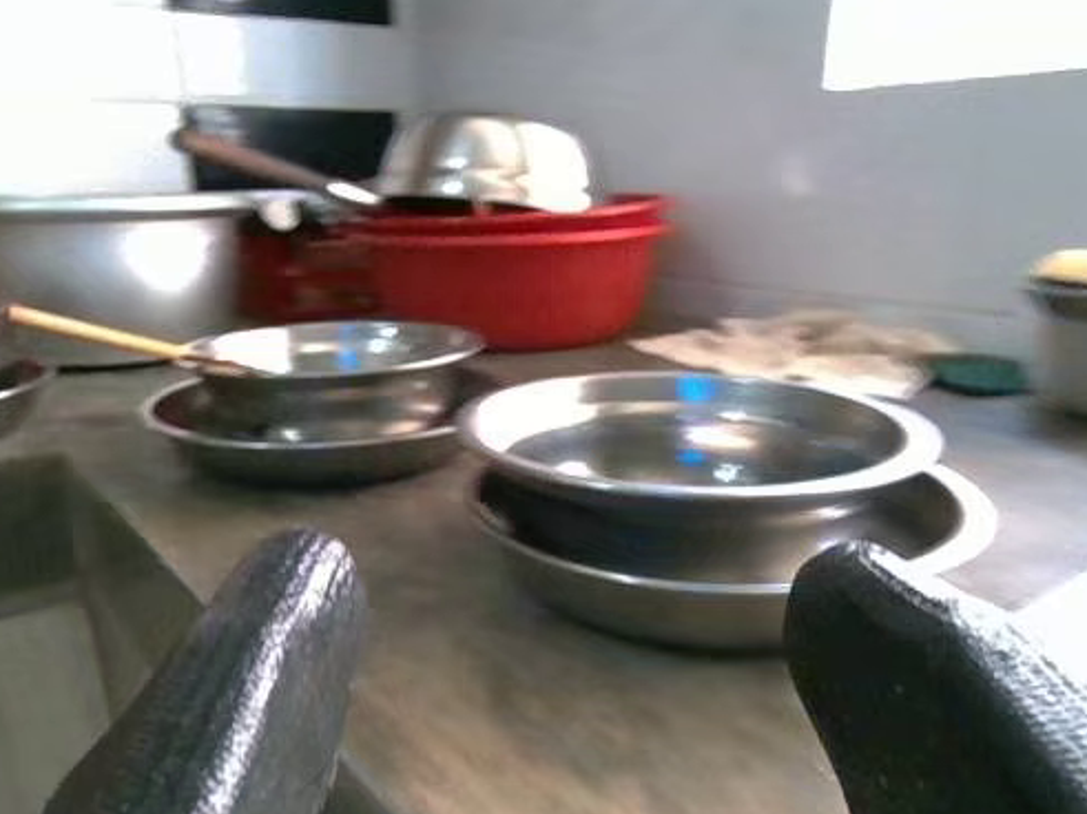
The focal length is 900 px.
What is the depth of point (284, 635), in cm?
7.3
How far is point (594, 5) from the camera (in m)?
0.848
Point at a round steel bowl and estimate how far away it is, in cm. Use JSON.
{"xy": [691, 445], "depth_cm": 36.4}
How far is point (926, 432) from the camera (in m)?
0.293
